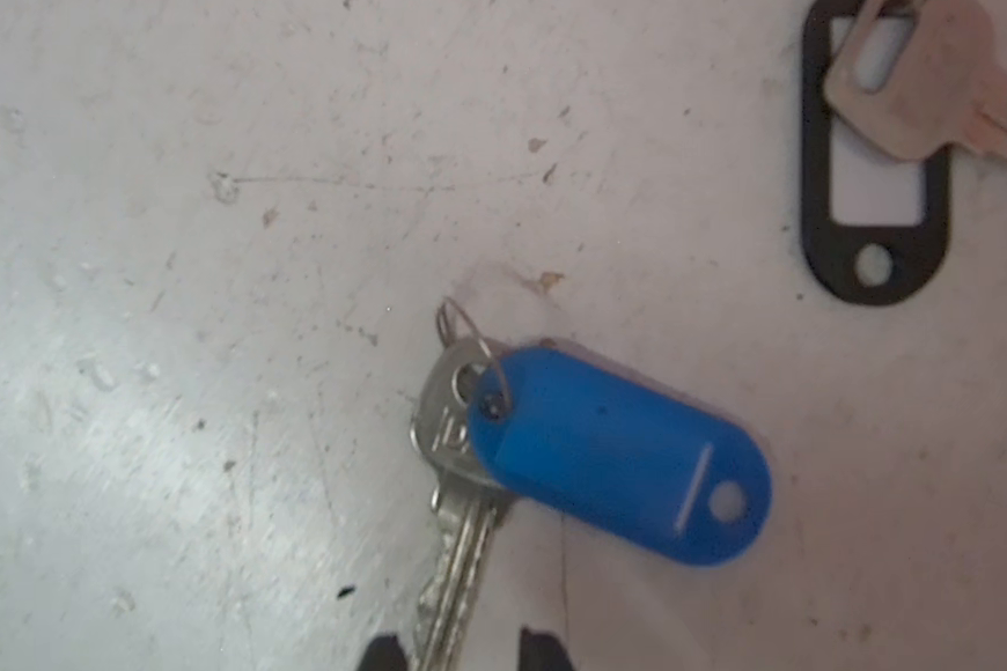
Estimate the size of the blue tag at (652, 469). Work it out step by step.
Physical span ≈ 4.9 cm
Edges: (476, 394), (765, 517)
Span in pixels = √((765 - 476)² + (517 - 394)²) = 314 px
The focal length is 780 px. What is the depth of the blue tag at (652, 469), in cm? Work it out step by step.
Distance = focal length × physical span / span in pixels = 780 × 4.9 / 314 = 12.2 cm
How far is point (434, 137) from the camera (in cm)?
12.8
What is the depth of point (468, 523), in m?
0.126
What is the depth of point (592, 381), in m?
0.120
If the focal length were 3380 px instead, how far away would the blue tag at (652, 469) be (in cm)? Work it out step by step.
Distance = focal length × physical span / span in pixels = 3380 × 4.9 / 314 = 52.7 cm
